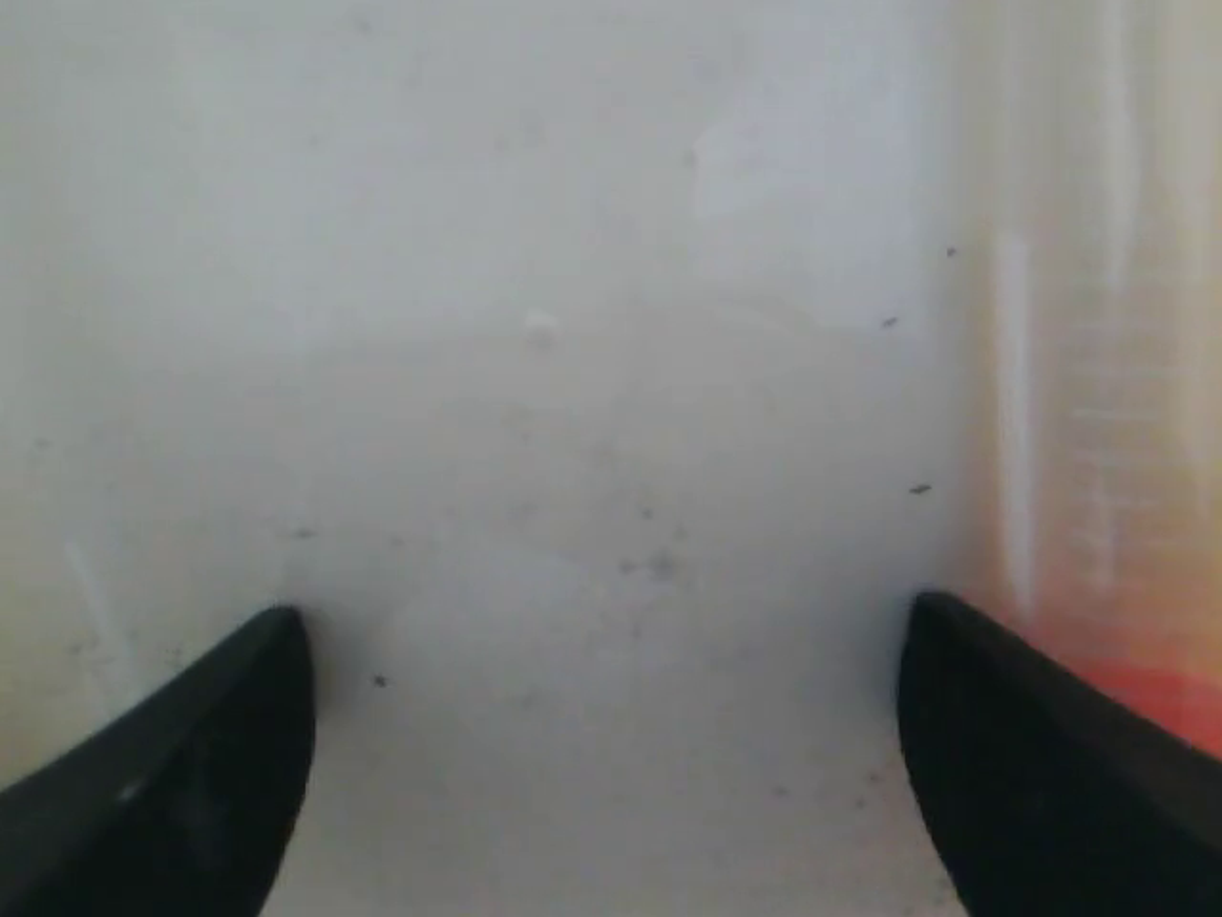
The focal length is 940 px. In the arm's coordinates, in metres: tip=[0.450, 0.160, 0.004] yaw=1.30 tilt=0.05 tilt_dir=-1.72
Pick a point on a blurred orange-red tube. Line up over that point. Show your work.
Blurred orange-red tube: at (1116, 631)
Spot straight below the gripper: (603, 652)
Error right in the picture ≈ 0.062 m
Error up in the picture ≈ 0.009 m
Picture right, in the arm's axes = (cos(yaw), sin(yaw)) = (cos(1.30), sin(1.30)) = (0.267, 0.964)
Picture up, in the arm's axes = (-sin(yaw), cos(yaw)) = (-0.964, 0.267)
Move = error right × picture right + error up × picture up = 0.062 × (0.267, 0.964) + 0.009 × (-0.964, 0.267) = (0.008, 0.062) m
Target = tip + move = (0.450, 0.160) + (0.008, 0.062) = (0.458, 0.222) m
Length of the move = √(0.008² + 0.062²) = 0.063 m
Lined up to begin with (within 0.02 m)? 0.063 ≥ 0.02, so no
